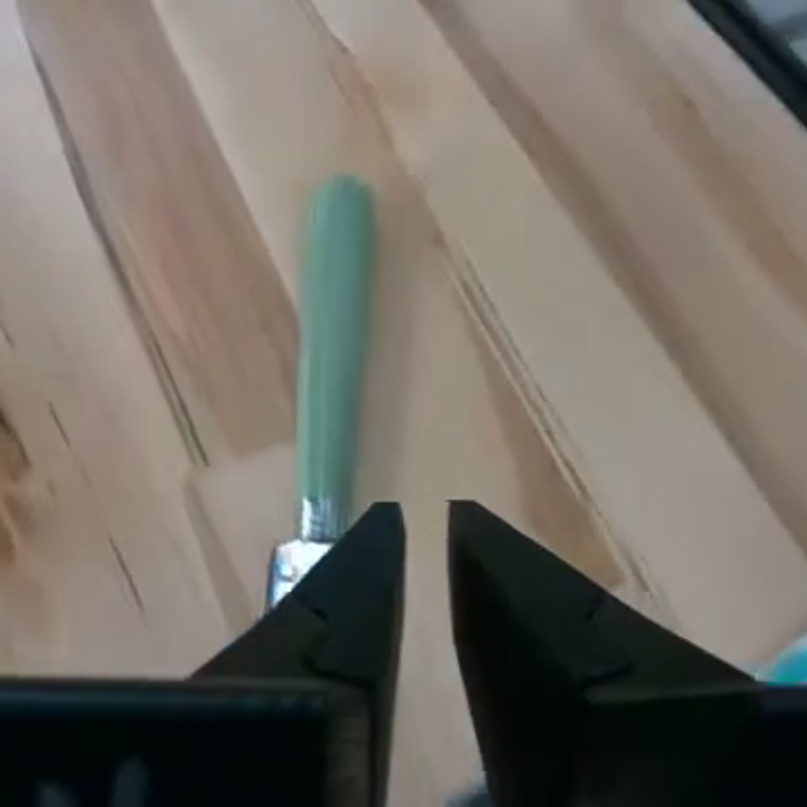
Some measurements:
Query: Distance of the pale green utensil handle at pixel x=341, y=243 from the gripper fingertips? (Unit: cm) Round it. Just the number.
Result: 9
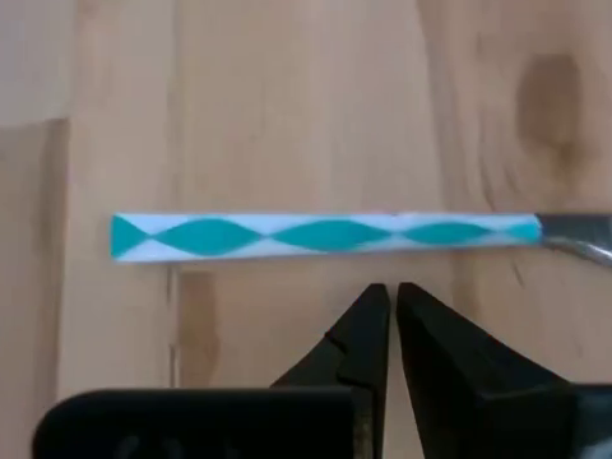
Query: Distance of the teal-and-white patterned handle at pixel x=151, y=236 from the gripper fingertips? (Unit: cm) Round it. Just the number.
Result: 8
